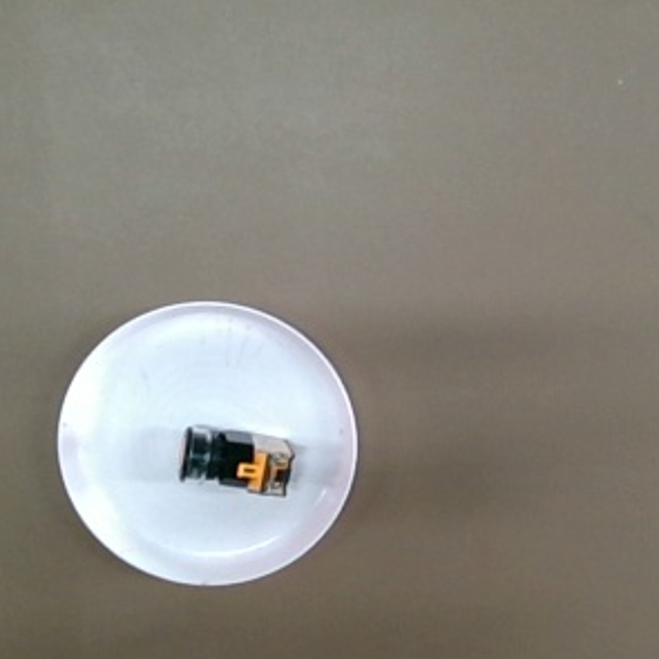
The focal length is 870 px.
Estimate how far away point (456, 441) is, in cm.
57.6
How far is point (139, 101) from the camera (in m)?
0.51
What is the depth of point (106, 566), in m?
0.57
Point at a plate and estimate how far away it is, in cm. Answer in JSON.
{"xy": [137, 517], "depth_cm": 56.3}
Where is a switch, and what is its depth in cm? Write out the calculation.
Location: (237, 461)
Opposite edges: (184, 451), (290, 469)
Size in pixels = sqrt((290 - 184)**2 + (469 - 451)**2) = 108 px
Actual size ~ 6.5 cm
Depth = focal length * actual size / size in pixels = 870 * 6.5 / 108 = 52.4 cm
